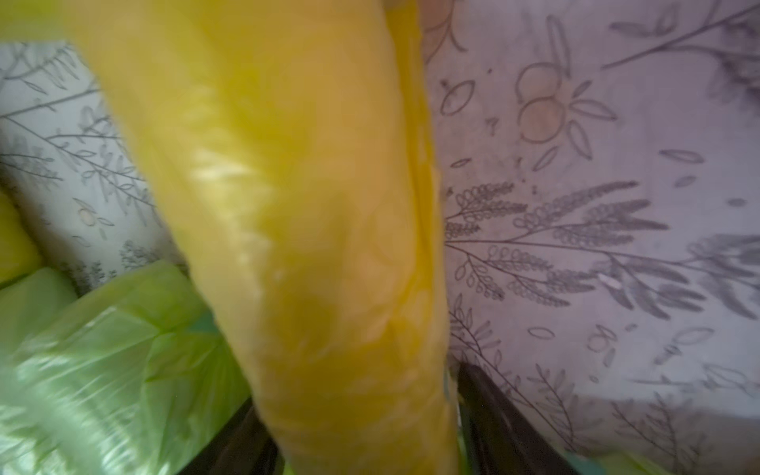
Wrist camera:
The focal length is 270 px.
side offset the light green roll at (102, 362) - Left 83 mm
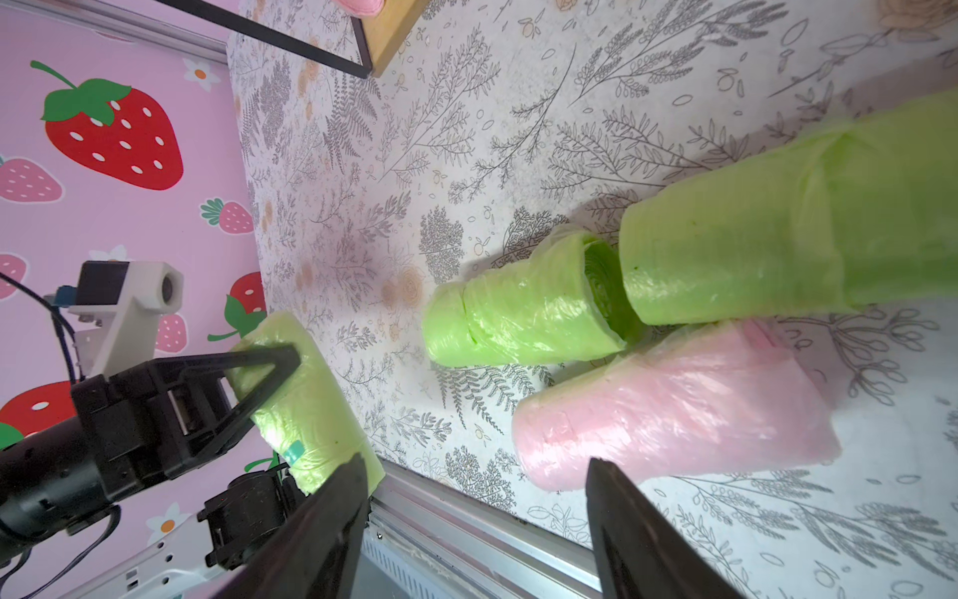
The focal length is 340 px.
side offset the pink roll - Right 80 mm
